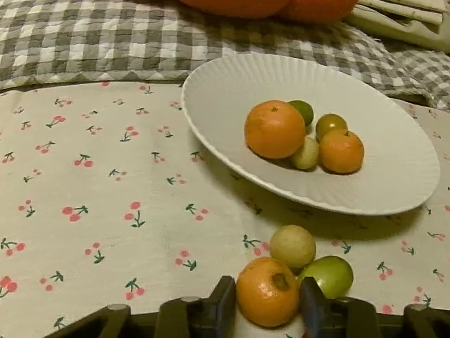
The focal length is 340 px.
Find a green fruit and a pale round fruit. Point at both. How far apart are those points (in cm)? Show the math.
Green fruit: pixel (328, 276), depth ≈ 16.9 cm
Pale round fruit: pixel (292, 246), depth ≈ 18.1 cm
Gap across the image ≈ 2.3 cm
Depth gap = 18.1 - 16.9 = 1.2 cm
Straight-line distance = sqrt(gap across the image^2 + depth gap^2) = sqrt(2.3^2 + 1.2^2) = 2.6 cm
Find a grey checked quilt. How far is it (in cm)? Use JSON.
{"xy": [47, 28], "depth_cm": 24.1}
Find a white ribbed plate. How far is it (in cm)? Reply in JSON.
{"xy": [362, 191], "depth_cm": 22.3}
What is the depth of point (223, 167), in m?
0.238
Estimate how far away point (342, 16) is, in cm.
34.9
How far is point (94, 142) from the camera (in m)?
0.221
